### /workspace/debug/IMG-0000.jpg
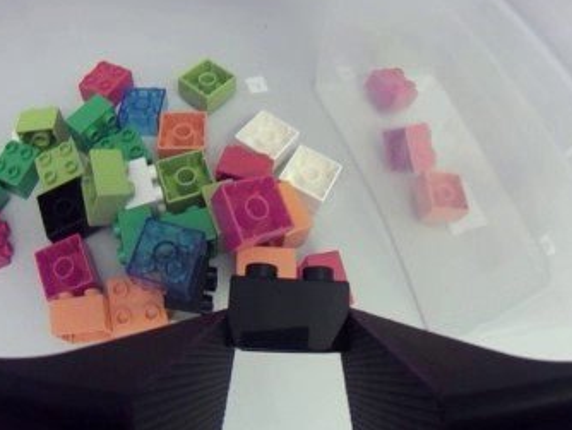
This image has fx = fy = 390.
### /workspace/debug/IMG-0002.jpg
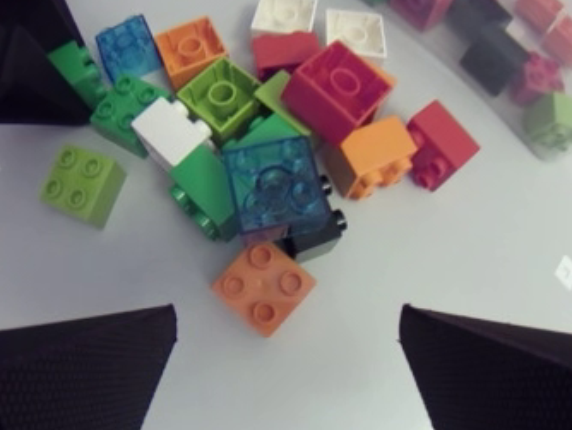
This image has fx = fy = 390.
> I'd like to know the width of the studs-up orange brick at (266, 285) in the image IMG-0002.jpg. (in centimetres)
Something like 3.2 centimeters.
